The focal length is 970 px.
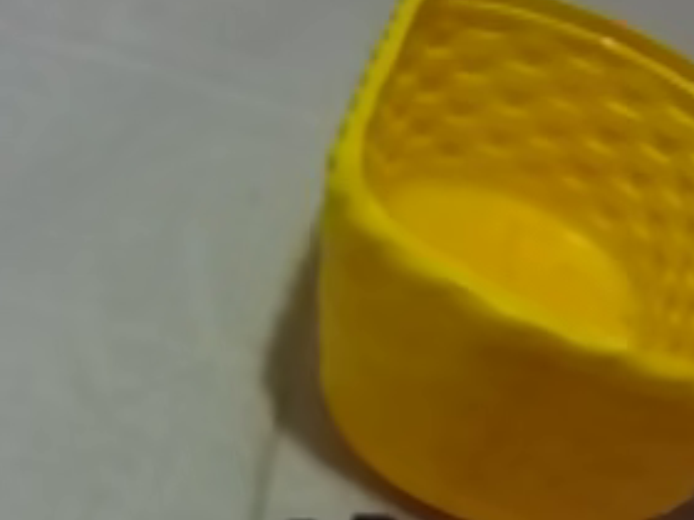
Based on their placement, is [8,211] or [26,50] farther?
[26,50]

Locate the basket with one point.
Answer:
[583, 310]

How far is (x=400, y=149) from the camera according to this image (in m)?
0.420

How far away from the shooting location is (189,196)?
42.6 centimetres

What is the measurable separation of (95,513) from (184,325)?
0.093 m

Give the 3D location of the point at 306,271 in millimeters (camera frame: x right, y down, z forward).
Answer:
(-17, 5, 406)

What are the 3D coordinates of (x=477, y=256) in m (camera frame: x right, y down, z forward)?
(0.057, -0.002, 0.423)

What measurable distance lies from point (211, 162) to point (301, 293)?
90 millimetres

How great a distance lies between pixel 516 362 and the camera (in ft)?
0.838

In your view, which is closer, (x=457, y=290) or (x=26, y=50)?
(x=457, y=290)

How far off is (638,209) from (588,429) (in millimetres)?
179

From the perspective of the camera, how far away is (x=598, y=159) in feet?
1.399

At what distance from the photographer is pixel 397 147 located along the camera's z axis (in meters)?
0.419

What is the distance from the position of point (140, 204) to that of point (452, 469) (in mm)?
192

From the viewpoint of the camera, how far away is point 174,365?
35.1 cm

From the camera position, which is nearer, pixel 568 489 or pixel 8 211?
pixel 568 489

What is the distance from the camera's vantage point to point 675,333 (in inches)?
15.08

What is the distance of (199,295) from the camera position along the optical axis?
0.380 m
